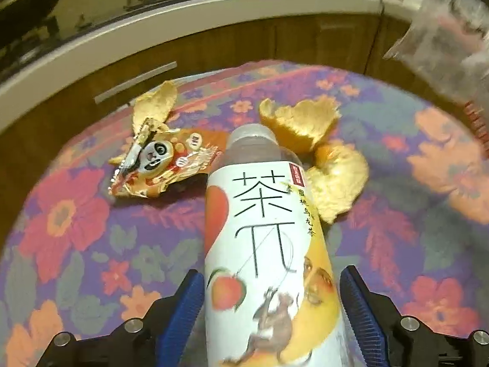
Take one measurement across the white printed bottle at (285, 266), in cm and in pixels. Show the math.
Actual size ≈ 5.4 cm
Opposite edges: (205, 281), (329, 259)
Size in pixels = √((329 - 205)² + (281 - 259)²) = 126 px
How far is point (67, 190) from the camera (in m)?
0.221
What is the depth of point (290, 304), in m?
0.092
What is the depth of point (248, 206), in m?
0.118
